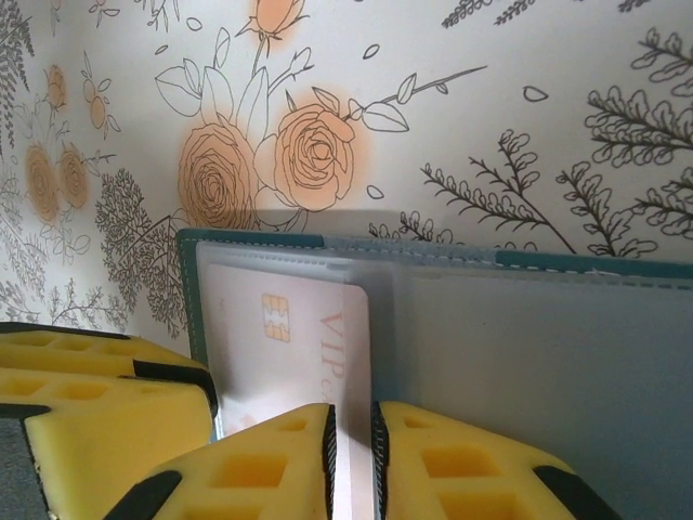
Q: how much distance between gripper fingers and the card holder seen at (557, 352)
Roughly is fine.
A: 46 mm
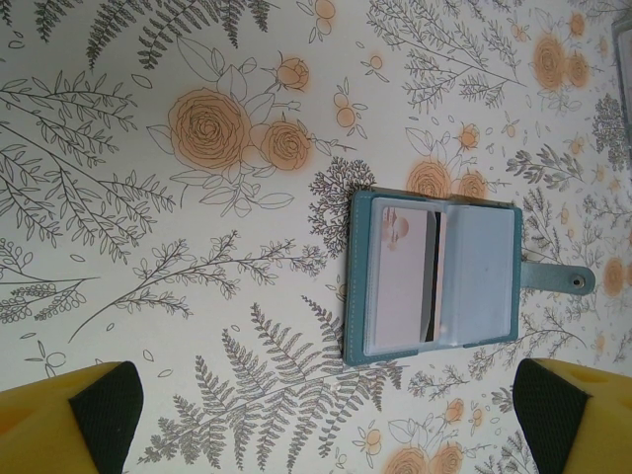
Q: how much distance between gripper fingers and the card holder seen at (435, 264)
Roughly is fine.
A: 177 mm
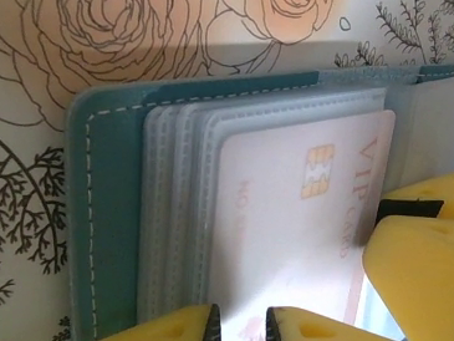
Q: how much distance between gripper fingers and the pale credit card seen at (299, 187)
Roughly is fine.
A: 30 mm
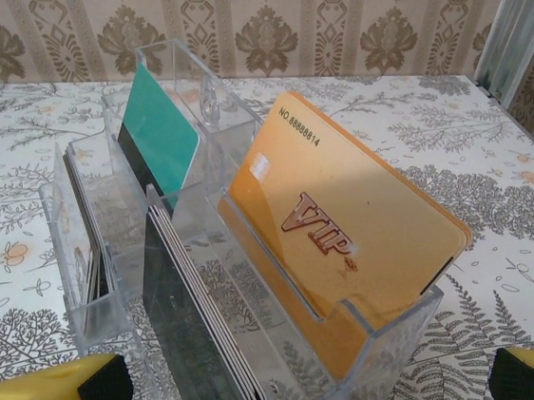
Q: how much distance between gripper fingers and the teal card seen at (159, 142)
Roughly is fine.
A: 128 mm
